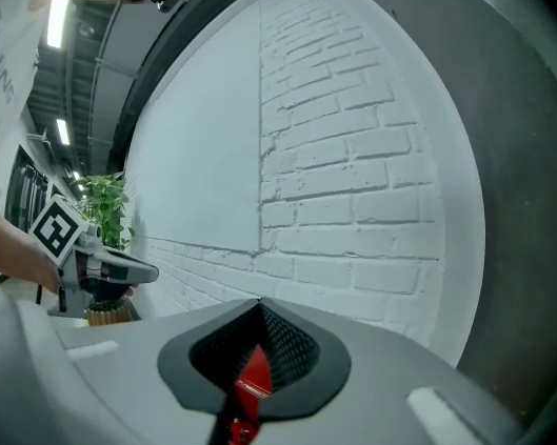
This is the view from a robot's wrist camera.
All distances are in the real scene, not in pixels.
The distance from point x=345, y=170 to point x=241, y=287 is forty centimetres.
Measured from the camera, the farther of point x=221, y=154 and point x=345, y=230 is point x=221, y=154.
The 3D distance between point x=396, y=197 and point x=243, y=103 comes to fifty-three centimetres.
Comparing how far point x=267, y=81 and point x=396, y=197 are from the camera, the farther is point x=267, y=81.
Comparing point x=241, y=287 and point x=345, y=170, the more distant object is point x=241, y=287.
In camera coordinates, point x=243, y=103 has a depth of forty-seven centimetres.
The distance of point x=345, y=230 from point x=267, y=81 is about fifty-one centimetres.
